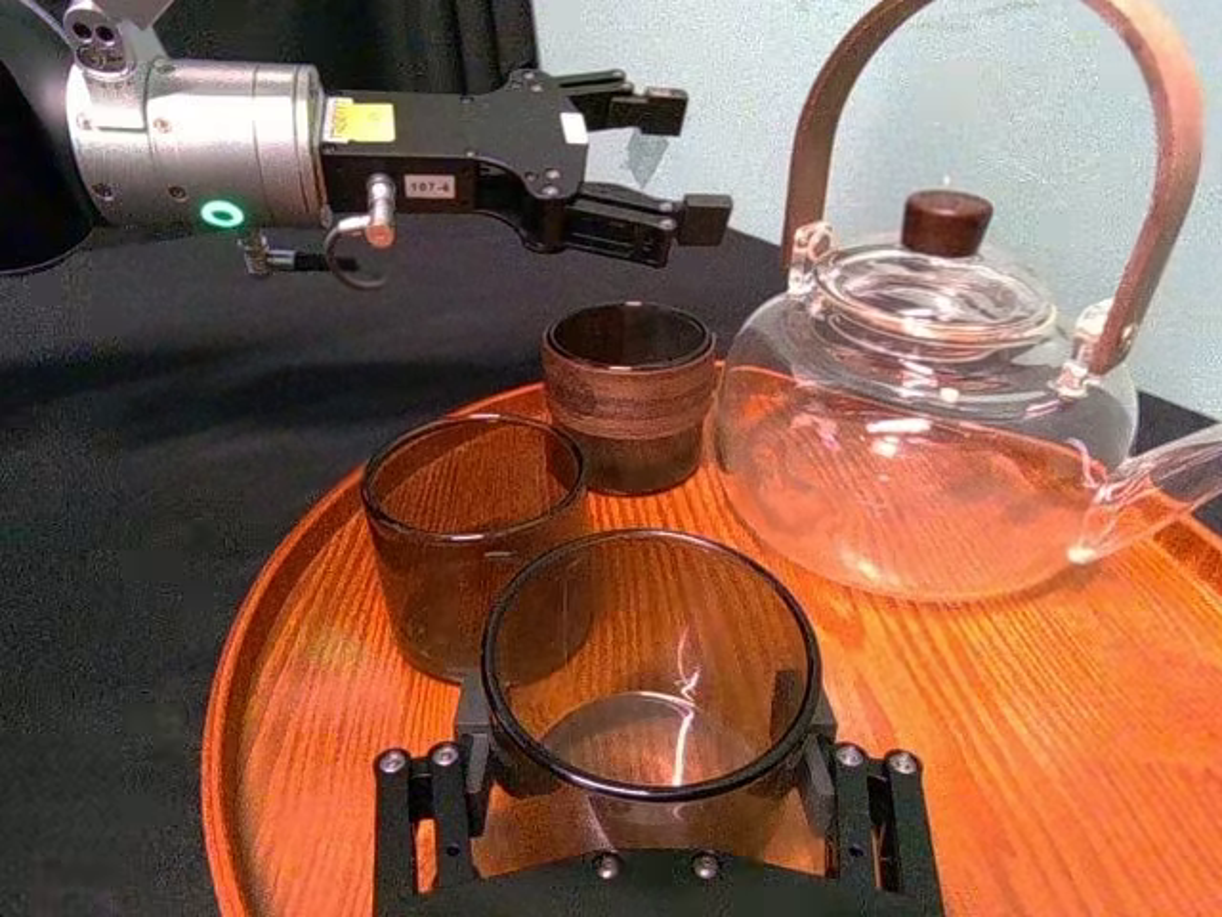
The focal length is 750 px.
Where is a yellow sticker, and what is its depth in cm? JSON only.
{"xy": [365, 121], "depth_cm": 27.6}
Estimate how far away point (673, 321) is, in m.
0.33
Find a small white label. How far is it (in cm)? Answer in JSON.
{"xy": [434, 188], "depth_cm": 28.0}
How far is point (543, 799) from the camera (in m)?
0.15
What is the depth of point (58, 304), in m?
0.52
